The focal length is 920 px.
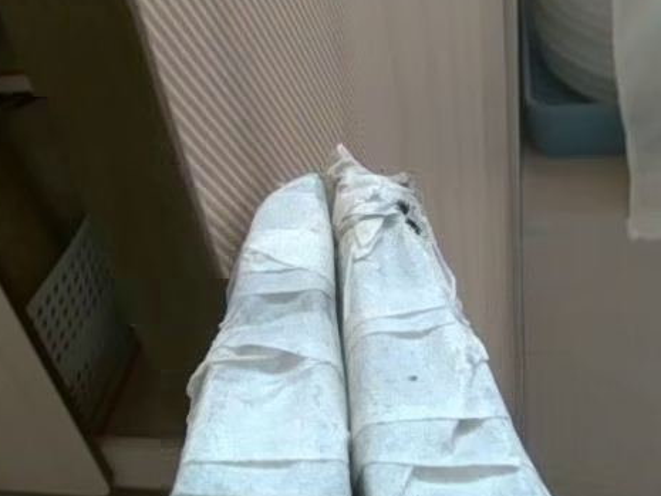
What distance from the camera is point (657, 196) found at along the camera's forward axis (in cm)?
63.5

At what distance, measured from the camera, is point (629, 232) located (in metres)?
0.630

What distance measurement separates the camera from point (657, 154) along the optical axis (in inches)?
25.17

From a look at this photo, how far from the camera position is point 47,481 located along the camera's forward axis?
968 mm

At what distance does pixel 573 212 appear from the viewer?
0.648 metres

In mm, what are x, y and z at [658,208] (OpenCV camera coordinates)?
(218, -27, 632)

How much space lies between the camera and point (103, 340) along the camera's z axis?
100.9 centimetres

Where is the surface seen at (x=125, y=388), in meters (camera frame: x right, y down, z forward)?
(-0.240, 0.163, 1.043)

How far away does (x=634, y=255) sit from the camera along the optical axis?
25.94 inches

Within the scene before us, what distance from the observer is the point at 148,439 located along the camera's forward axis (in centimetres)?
93.4

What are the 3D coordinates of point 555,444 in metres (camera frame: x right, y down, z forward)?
(0.194, 0.172, 0.817)

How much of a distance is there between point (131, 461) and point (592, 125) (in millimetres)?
581

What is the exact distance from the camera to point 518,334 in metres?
0.712
